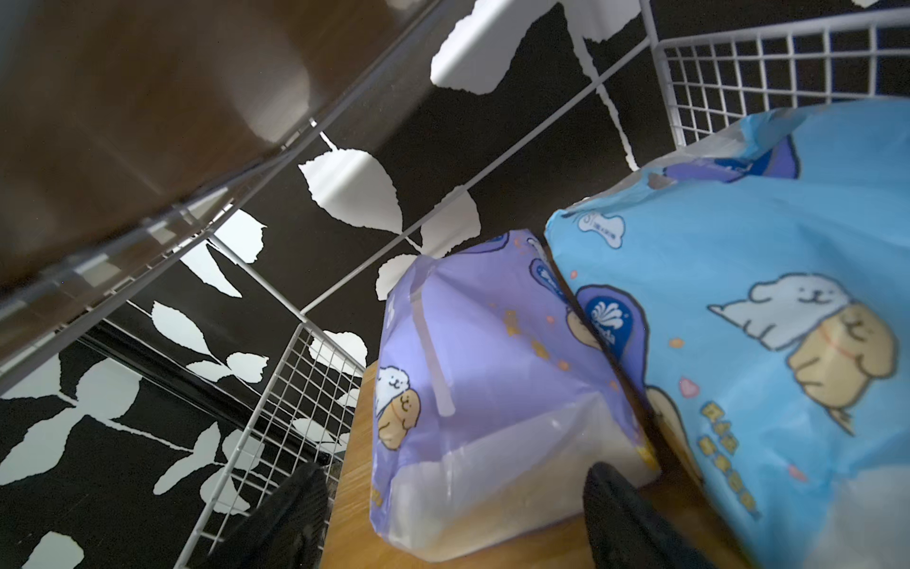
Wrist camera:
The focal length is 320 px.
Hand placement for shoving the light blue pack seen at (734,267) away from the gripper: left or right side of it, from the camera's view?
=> left
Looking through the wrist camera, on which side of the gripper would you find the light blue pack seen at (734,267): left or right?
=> right
